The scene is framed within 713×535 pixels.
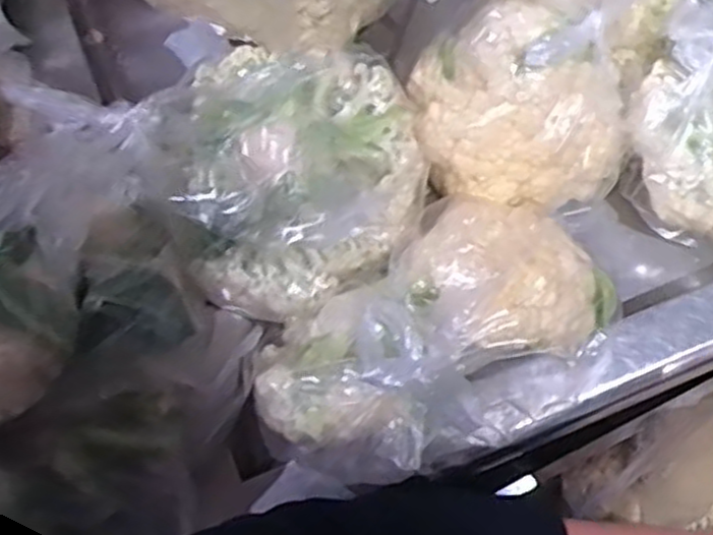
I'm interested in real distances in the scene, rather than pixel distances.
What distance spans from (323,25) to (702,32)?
11.26 inches

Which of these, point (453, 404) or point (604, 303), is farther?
point (604, 303)

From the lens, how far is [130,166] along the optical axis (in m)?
0.61

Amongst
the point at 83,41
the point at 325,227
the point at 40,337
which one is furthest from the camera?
the point at 83,41

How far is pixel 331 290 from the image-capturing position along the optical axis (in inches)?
23.69

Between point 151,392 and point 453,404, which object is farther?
point 151,392

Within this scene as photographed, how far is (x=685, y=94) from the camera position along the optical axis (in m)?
0.57

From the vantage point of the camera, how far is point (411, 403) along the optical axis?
1.744 feet

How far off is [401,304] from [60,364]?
0.21 metres

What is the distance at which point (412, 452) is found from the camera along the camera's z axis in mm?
526

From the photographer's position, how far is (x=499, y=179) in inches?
24.33

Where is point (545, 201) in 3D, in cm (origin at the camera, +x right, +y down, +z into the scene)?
(15.1, -5.3, 62.3)

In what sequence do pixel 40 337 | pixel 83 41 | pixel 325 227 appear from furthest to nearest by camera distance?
pixel 83 41, pixel 325 227, pixel 40 337

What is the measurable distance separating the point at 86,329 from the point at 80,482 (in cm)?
10.3

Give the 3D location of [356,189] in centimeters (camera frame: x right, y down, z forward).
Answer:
(0.2, -5.6, 58.7)

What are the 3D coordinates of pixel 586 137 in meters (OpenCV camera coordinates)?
(0.178, -0.101, 0.601)

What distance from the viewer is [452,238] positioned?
22.13 inches

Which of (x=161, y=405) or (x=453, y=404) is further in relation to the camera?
(x=161, y=405)

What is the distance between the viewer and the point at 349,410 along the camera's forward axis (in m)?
0.54

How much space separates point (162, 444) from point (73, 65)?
395 mm

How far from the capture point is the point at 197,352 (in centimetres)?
58.6

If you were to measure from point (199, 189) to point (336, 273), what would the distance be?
11.4 centimetres

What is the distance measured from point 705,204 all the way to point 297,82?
32.3 centimetres
